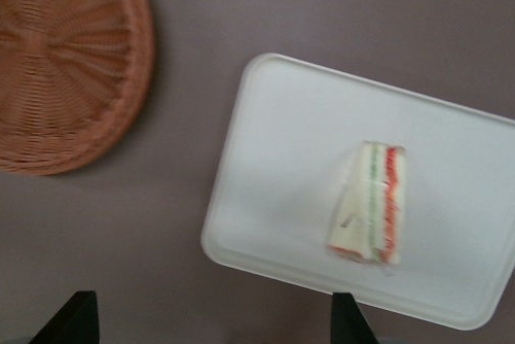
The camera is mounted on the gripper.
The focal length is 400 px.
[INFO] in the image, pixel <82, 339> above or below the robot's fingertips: Below.
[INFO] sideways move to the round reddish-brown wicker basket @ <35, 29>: 0.231 m to the left.
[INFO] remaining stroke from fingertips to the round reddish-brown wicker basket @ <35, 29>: 0.327 m.
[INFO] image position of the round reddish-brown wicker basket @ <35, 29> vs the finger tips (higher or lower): Higher.
